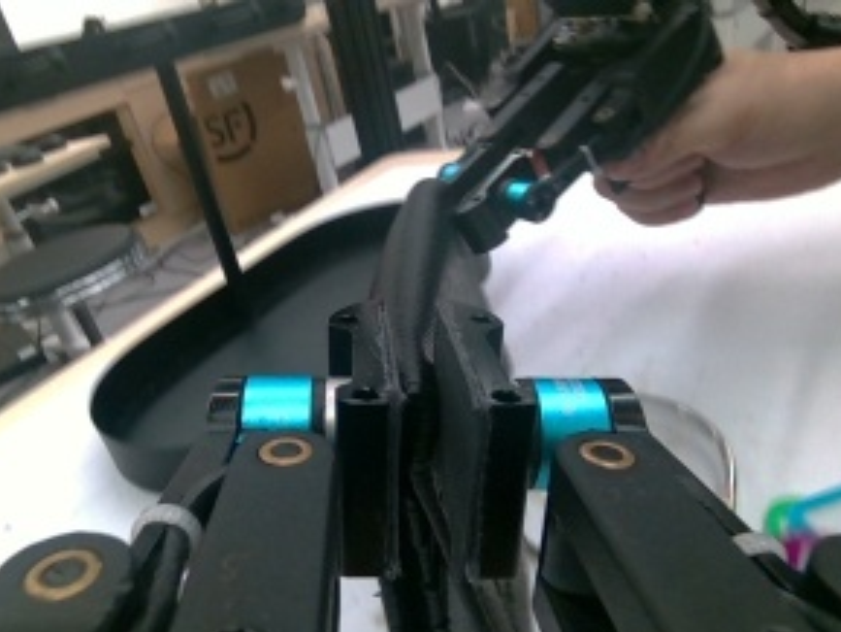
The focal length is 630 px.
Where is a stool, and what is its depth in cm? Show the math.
Pixel: (45, 283)
Endpoints: (6, 323), (149, 257)
Span in pixels = sqrt((149 - 6)**2 + (323 - 257)**2) = 157 px
Actual span ~ 27.1 cm
Depth = focal length * actual span / span in pixels = 630 * 27.1 / 157 = 108.7 cm
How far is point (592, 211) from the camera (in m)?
0.465
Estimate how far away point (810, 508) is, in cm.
21.2
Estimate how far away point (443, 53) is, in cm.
367.2
